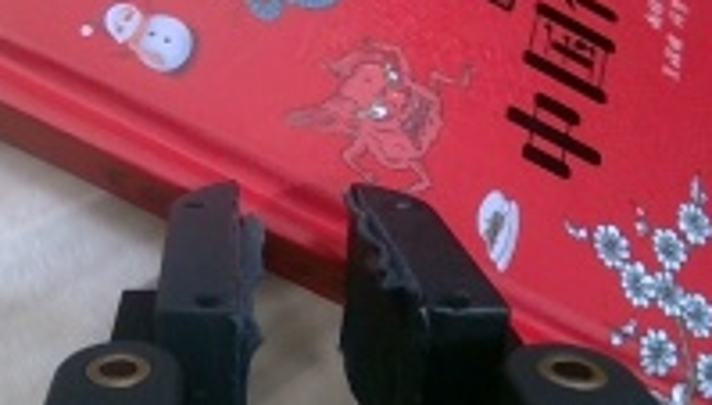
[request] In this picture, how far from the camera is the point at (610, 91), in mm? No need to be exact.
[reply] 136
[request] In this picture, how far from the camera is the point at (710, 166), in mm? No need to be exact.
[reply] 137
[request] In this picture, how far from the camera is the point at (406, 299), in mm? No need to be exact.
[reply] 77
[request] In this picture, how far from the camera is the point at (606, 241), in mm? No need to be exact.
[reply] 116
[request] In this picture, how far from the camera is the point at (69, 8), in mm? No need to be exact.
[reply] 95
